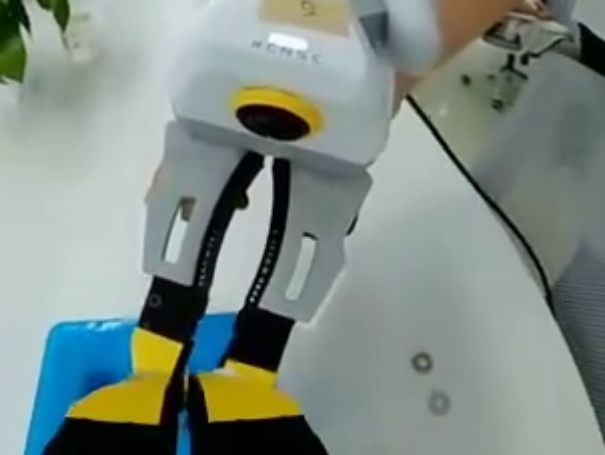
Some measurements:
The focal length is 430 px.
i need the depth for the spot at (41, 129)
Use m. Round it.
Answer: About 0.46 metres
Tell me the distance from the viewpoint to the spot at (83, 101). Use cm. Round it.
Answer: About 52 centimetres
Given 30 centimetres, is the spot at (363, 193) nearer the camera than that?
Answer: Yes
